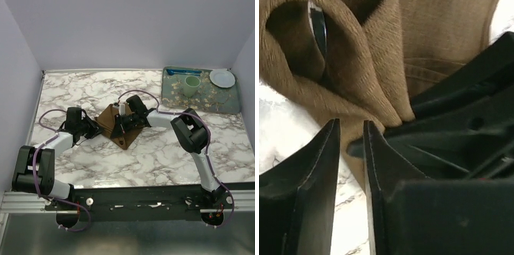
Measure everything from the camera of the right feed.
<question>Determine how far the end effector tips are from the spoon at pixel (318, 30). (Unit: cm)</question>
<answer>Around 5.6 cm, I'd say.</answer>
